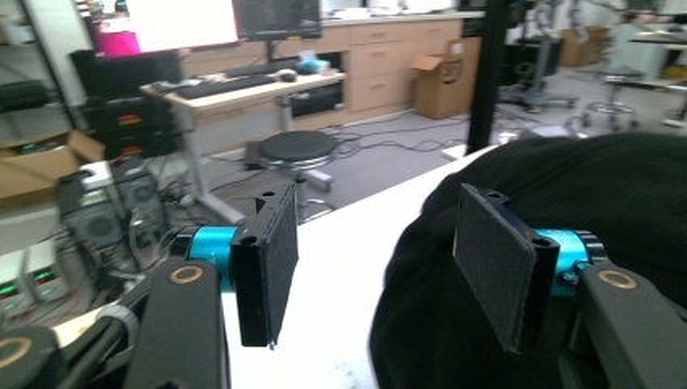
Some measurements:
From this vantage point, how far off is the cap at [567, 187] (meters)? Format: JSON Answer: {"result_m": 0.15}
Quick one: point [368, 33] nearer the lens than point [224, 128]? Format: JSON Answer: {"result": false}
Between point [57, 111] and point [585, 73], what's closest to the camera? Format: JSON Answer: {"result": "point [57, 111]"}
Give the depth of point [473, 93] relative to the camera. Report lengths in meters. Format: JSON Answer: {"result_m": 1.53}
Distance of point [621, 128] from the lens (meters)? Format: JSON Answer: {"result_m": 2.81}
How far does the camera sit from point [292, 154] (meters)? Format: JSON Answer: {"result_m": 1.26}
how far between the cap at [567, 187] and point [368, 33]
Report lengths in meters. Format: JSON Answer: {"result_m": 3.13}
